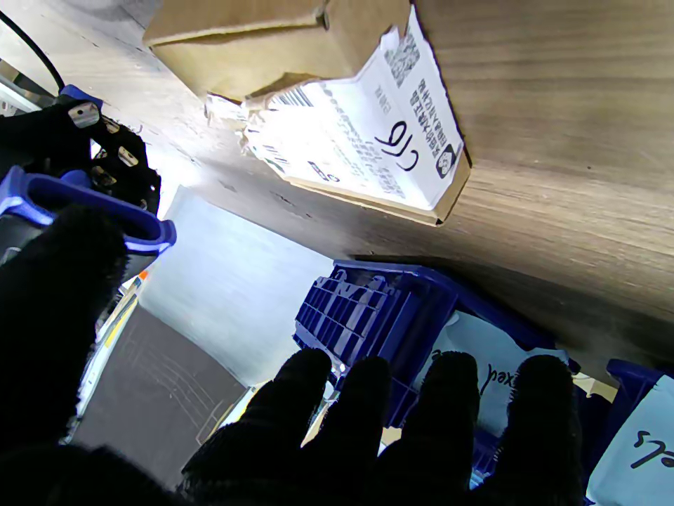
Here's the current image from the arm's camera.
Q1. How far from the camera would you say the surface at (471, 58) is? A rough figure will do. Answer in a sentence.
A1. The camera is 122 mm from the surface at (471, 58).

Q2. How far from the camera would you say the surface at (294, 130) is? A rough figure will do. Answer in a sentence.
A2. The camera is 159 mm from the surface at (294, 130).

Q3. How far from the camera would you say the surface at (347, 292) is? A rough figure will do. Answer in a sentence.
A3. The camera is 449 mm from the surface at (347, 292).

Q4. How far from the camera would you say the surface at (125, 76) is? A rough figure will do. Answer in a sentence.
A4. The camera is 347 mm from the surface at (125, 76).

Q5. How far from the camera would you say the surface at (111, 42) is? A rough figure will do. Answer in a sentence.
A5. The camera is 281 mm from the surface at (111, 42).

Q6. How far from the camera would you say the surface at (341, 27) is? A rough figure will do. Answer in a sentence.
A6. The camera is 99 mm from the surface at (341, 27).

Q7. At what distance from the camera does the surface at (306, 43) appear? A rough figure will do. Answer in a sentence.
A7. It's 105 mm away.

Q8. How far is the surface at (471, 58) from the surface at (306, 43)? A rough figure will do. Tell me briefly.
A8. Around 53 mm.

